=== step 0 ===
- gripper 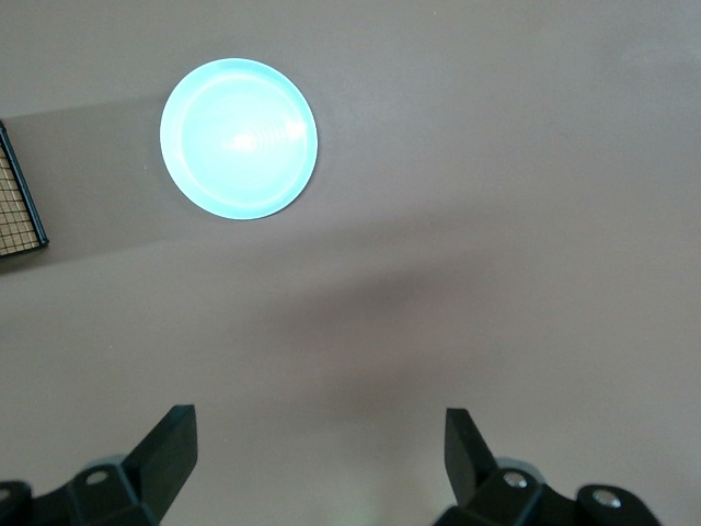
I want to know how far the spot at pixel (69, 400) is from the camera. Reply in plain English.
The depth is 58.3 centimetres.
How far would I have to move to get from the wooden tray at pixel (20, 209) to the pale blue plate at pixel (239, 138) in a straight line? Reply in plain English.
That's roughly 27.8 centimetres.
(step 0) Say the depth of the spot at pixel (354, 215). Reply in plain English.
55.0 centimetres.
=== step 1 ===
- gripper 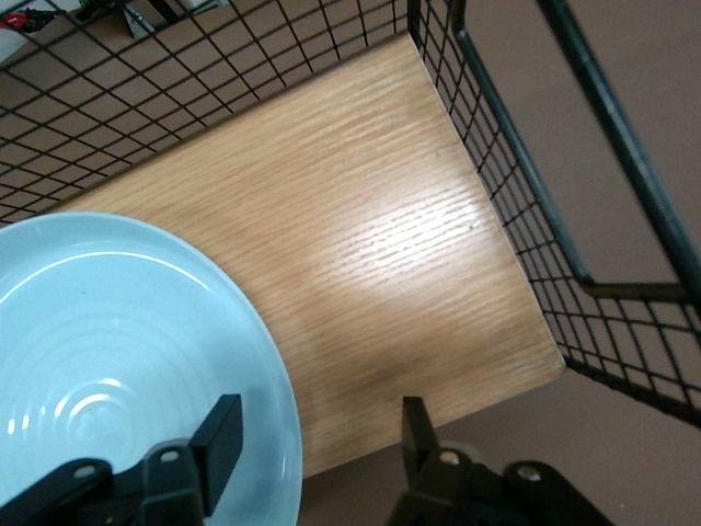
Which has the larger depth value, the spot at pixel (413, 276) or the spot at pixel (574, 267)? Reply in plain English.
My answer is the spot at pixel (413, 276).
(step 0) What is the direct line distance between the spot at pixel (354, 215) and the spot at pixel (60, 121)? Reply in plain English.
Around 37.2 centimetres, point to point.
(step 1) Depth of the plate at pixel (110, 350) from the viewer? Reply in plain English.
The camera is 18.0 centimetres from the plate at pixel (110, 350).
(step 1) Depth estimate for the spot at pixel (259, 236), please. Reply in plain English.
I'd say 17.8 centimetres.
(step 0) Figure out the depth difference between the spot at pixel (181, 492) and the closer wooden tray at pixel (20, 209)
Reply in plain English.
It's 11.7 centimetres farther away.
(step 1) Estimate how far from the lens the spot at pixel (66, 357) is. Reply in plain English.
The depth is 18.2 centimetres.
